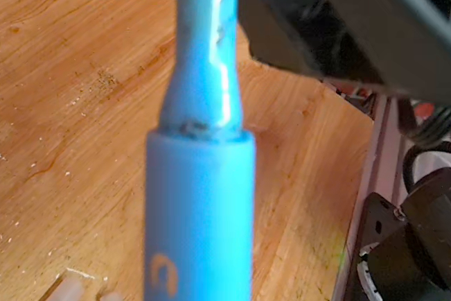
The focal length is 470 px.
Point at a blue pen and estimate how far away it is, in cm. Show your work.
Pixel: (196, 295)
Edges: (145, 236), (253, 238)
Size in pixels = √((253 - 145)² + (238 - 236)²) = 108 px
True size ≈ 1.4 cm
Distance = focal length × true size / size in pixels = 470 × 1.4 / 108 = 6.1 cm
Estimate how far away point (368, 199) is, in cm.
49.4
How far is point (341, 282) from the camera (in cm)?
41.6
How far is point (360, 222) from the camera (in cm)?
47.4
